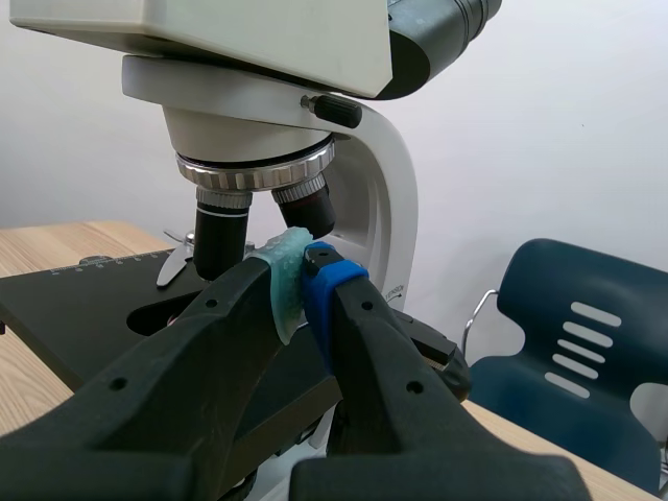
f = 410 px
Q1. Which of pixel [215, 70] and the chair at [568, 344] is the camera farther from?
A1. the chair at [568, 344]

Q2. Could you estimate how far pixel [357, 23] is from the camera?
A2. 14.5 cm

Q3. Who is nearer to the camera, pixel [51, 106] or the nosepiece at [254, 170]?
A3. the nosepiece at [254, 170]

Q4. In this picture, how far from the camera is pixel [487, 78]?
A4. 99.4 cm

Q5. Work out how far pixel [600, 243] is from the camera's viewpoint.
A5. 102.6 cm

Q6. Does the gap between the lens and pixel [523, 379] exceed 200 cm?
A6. no

